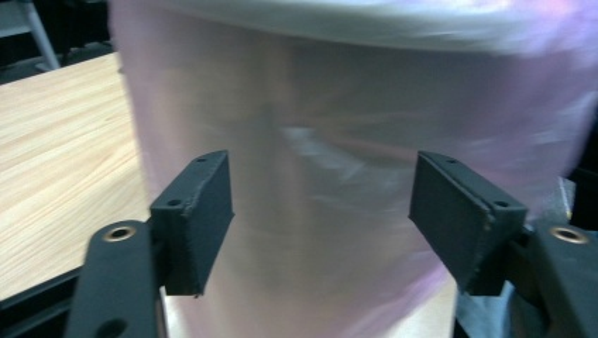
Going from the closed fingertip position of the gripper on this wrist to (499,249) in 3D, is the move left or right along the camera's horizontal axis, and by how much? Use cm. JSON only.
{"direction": "right", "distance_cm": 4.2}

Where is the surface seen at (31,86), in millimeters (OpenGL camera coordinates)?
(-370, 115, -421)

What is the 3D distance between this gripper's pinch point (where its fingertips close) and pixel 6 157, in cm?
36.2

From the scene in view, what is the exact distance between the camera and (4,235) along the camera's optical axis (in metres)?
0.239

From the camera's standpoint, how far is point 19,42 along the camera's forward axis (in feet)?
5.679

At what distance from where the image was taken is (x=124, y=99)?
0.415 meters

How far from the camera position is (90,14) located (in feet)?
6.321

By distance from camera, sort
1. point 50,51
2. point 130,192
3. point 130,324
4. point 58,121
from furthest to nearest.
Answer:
point 50,51
point 58,121
point 130,192
point 130,324

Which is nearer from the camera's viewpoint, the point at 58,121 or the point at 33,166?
the point at 33,166

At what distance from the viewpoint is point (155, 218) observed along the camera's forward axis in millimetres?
69

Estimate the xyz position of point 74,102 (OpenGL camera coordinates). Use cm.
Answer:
(-29.6, 8.9, -39.9)

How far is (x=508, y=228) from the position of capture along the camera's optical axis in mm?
76

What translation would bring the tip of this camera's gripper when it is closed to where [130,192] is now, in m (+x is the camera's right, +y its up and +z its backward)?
(-0.168, -0.014, -0.173)

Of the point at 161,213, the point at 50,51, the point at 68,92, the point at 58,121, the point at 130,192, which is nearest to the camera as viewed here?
the point at 161,213

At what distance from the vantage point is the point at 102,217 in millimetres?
261

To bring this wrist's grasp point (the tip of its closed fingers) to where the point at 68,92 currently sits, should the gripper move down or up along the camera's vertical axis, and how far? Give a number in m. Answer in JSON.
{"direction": "up", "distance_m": 0.114}

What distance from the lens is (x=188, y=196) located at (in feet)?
0.243

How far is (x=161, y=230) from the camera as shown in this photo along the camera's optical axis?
6.9 cm

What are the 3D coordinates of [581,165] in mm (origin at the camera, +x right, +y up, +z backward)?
(384, 5, -412)

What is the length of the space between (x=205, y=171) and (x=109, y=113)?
37.3cm

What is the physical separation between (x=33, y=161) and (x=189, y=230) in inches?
13.37

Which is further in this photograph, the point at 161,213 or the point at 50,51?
the point at 50,51

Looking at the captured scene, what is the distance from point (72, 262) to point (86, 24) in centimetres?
230.4

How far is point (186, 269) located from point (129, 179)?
26.6cm

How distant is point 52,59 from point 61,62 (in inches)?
4.91

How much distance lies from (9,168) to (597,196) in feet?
2.256

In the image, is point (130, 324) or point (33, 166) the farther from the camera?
point (33, 166)
